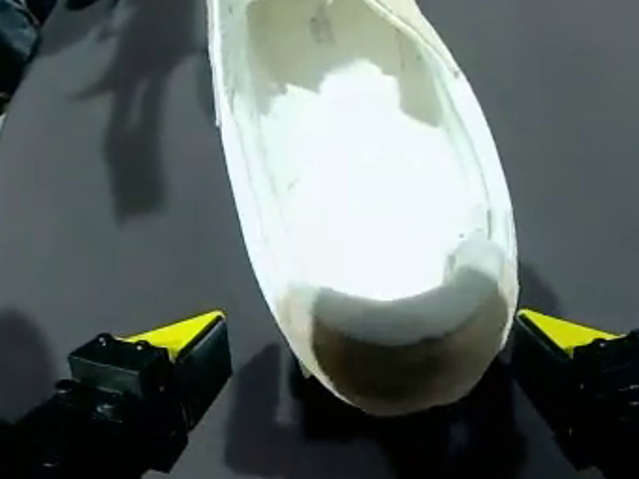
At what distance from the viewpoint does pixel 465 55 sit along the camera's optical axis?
0.215 m

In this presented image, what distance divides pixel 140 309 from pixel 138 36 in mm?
234

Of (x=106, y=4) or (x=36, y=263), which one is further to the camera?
(x=106, y=4)

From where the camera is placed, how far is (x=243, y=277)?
0.666 feet

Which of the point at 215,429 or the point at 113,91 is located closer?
the point at 215,429

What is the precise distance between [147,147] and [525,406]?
0.265m

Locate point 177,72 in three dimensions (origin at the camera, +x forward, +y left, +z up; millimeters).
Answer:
(262, 108, 118)

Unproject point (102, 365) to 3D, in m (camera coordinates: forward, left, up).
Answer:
(0.073, 0.046, -0.028)

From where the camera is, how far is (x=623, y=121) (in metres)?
0.179

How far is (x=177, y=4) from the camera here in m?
0.294

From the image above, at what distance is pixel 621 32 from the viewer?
195 mm

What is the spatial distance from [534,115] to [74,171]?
31.4 centimetres

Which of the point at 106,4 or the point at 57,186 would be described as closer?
the point at 57,186

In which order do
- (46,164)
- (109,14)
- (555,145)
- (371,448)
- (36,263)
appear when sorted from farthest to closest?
1. (109,14)
2. (46,164)
3. (36,263)
4. (555,145)
5. (371,448)

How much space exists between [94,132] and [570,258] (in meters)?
0.323

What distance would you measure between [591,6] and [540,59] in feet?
0.281

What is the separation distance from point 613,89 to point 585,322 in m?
0.149

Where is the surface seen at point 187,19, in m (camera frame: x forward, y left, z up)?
(0.282, 0.116, 0.177)

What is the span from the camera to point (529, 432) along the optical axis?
0.149m

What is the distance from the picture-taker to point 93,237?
0.233 metres

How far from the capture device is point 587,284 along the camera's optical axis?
0.531ft

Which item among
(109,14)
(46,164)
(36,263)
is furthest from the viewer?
(109,14)

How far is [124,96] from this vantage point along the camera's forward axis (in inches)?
10.54
